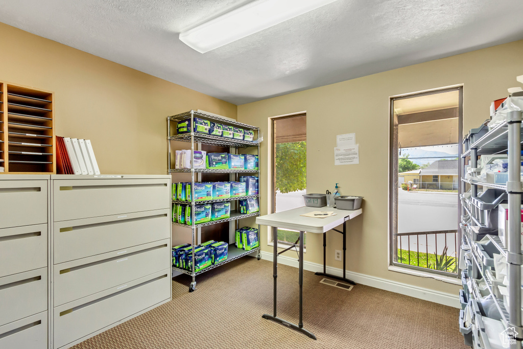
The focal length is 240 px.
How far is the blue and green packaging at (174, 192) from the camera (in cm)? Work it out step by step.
Opposite edges: (174, 183), (174, 200)
Actual size ≈ 20.6 cm
Size in pixels = 200 − 183 = 17 px
Distance = focal length × actual size ÷ size in pixels = 240 × 20.6 ÷ 17 = 290.8 cm
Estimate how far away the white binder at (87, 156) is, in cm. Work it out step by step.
Opposite edges: (83, 139), (93, 174)
Actual size ≈ 30.5 cm
Size in pixels = √((93 − 83)² + (174 − 139)²) = 36 px
Distance = focal length × actual size ÷ size in pixels = 240 × 30.5 ÷ 36 = 203.3 cm
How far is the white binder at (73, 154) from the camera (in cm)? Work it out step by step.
Opposite edges: (66, 137), (78, 174)
Actual size ≈ 31.1 cm
Size in pixels = √((78 − 66)² + (174 − 137)²) = 39 px
Distance = focal length × actual size ÷ size in pixels = 240 × 31.1 ÷ 39 = 191.4 cm
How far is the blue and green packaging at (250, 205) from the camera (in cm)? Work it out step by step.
Opposite edges: (239, 205), (259, 205)
Actual size ≈ 28.2 cm
Size in pixels = 259 − 239 = 20 px
Distance = focal length × actual size ÷ size in pixels = 240 × 28.2 ÷ 20 = 338.4 cm
